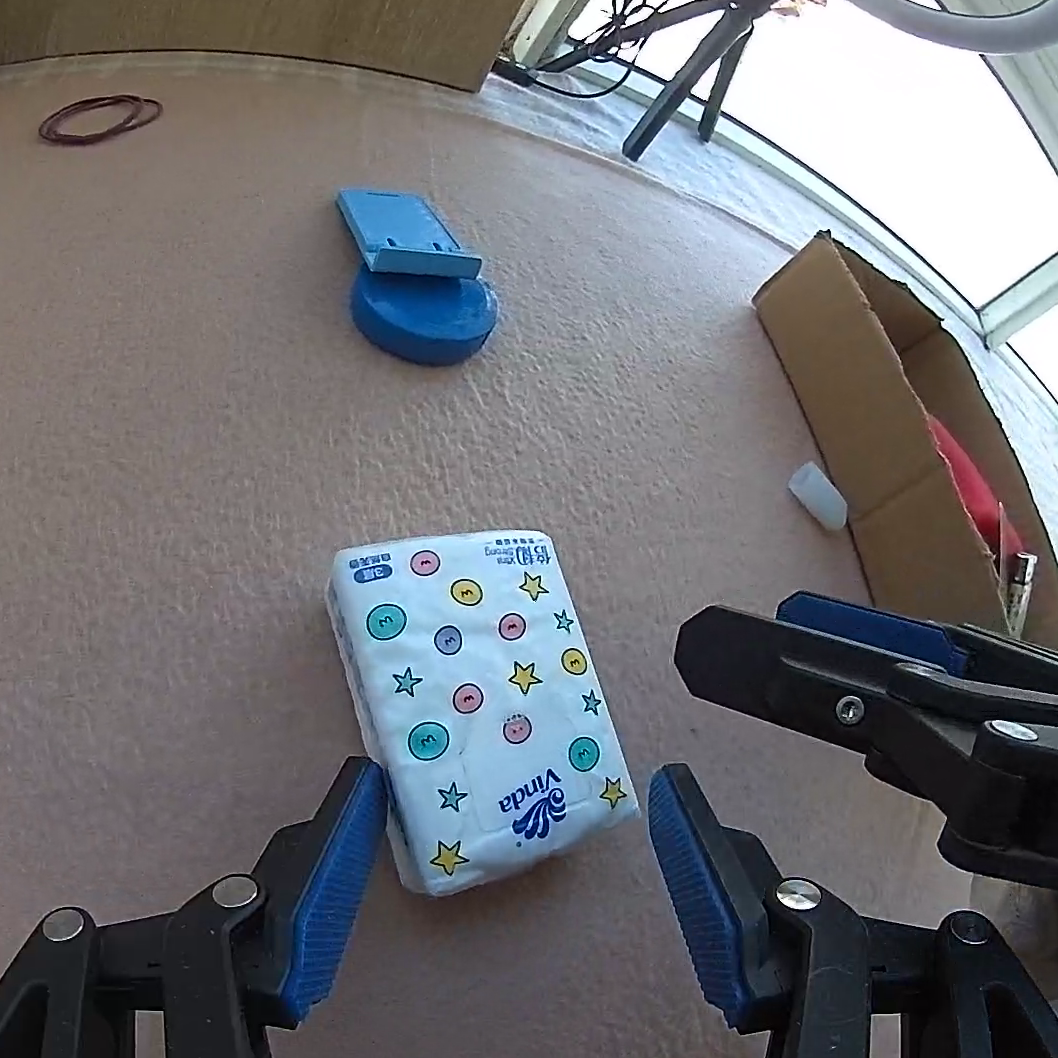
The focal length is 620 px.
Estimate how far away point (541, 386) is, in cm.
20.5
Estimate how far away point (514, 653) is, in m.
0.131
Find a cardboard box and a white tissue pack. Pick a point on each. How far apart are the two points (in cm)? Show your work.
Cardboard box: at (868, 359), depth ~ 24.0 cm
White tissue pack: at (468, 666), depth ~ 12.6 cm
Offset in the image plane ~ 21.8 cm
Depth offset = 24.0 - 12.6 = 11.4 cm
Total distance = sqrt(offset in the image plane**2 + depth offset**2) = sqrt(21.8**2 + 11.4**2) = 24.6 cm
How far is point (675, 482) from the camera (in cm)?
21.7
